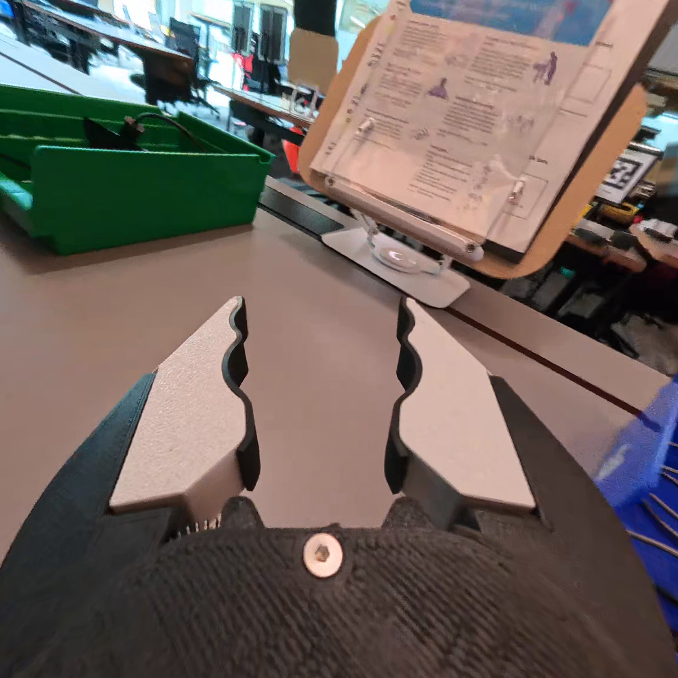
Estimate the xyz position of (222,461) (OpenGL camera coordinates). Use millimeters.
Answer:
(-24, -25, -67)

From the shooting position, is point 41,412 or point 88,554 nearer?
point 88,554

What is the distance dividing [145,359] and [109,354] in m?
0.025

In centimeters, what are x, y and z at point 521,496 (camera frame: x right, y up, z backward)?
(3.4, -2.9, -6.5)

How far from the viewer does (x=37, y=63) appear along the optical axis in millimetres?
840

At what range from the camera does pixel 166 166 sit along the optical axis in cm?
32.3

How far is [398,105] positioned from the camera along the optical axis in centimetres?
39.9

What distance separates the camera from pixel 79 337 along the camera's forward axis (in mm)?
239

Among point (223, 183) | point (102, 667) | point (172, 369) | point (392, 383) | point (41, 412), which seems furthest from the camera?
point (223, 183)

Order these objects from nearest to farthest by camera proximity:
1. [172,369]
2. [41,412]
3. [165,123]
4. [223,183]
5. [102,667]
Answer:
[102,667]
[172,369]
[41,412]
[223,183]
[165,123]

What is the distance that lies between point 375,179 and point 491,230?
0.491 ft

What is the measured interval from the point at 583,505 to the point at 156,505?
0.079 metres

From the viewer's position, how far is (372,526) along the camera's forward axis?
0.206 meters

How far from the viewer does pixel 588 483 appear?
68 millimetres

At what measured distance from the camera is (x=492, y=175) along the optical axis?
14.69 inches

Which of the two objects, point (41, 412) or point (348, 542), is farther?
point (41, 412)

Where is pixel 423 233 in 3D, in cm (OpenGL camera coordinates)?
(9.8, 12.5, -38.6)

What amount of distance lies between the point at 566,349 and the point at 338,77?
0.490 meters

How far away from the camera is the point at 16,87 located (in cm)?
34.0

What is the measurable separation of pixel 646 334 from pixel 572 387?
3.396 meters

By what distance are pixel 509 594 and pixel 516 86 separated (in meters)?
0.480

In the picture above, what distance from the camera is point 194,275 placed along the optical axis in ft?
1.138

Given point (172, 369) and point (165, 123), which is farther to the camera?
point (165, 123)
